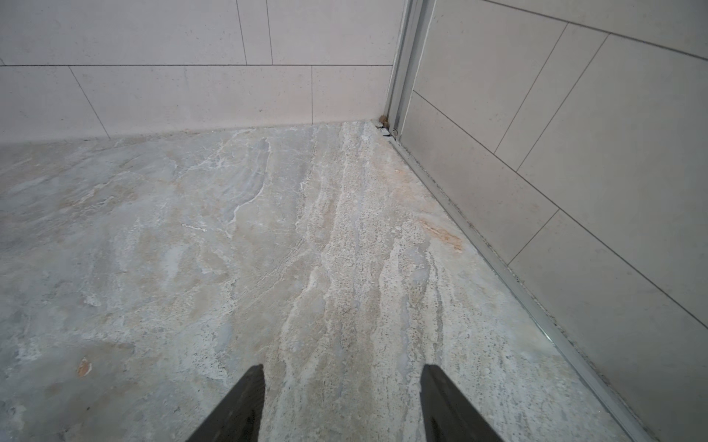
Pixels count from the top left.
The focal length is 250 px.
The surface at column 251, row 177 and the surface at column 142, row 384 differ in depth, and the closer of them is the surface at column 142, row 384.
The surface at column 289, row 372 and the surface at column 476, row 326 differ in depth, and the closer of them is the surface at column 289, row 372.
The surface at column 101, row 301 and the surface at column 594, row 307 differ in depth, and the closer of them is the surface at column 101, row 301.
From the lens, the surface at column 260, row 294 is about 21.6 cm away.
